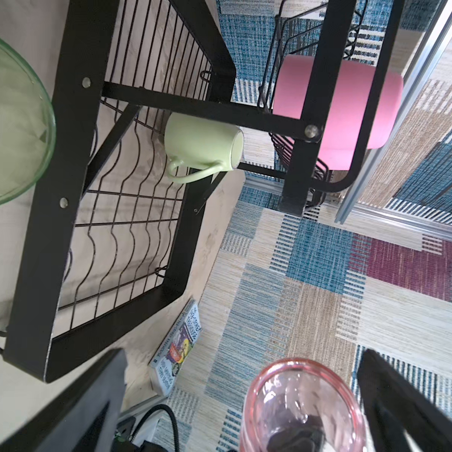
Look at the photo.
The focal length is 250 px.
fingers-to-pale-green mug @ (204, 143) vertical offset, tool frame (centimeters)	1.5 up
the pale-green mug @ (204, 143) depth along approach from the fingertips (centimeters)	30.8
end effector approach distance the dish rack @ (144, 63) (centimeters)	31.1
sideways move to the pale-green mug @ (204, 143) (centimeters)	5.7 left
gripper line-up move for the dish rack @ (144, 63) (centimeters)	12.7 left, then 10.9 up
